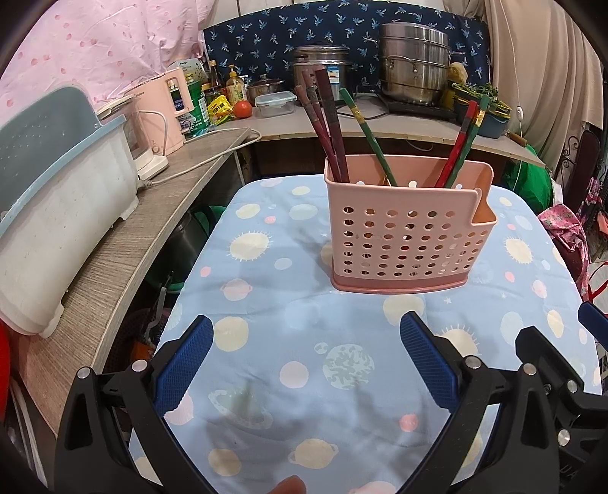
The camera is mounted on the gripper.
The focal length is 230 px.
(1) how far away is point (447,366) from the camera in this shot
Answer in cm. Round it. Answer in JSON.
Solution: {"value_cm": 6}
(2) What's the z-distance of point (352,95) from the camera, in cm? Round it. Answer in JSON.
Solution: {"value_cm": 81}
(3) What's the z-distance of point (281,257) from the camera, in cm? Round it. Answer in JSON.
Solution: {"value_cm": 33}
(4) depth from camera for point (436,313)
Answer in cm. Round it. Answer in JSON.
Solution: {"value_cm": 23}
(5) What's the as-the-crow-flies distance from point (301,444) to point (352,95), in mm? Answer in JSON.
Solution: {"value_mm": 1053}
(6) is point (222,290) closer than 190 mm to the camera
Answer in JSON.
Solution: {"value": false}
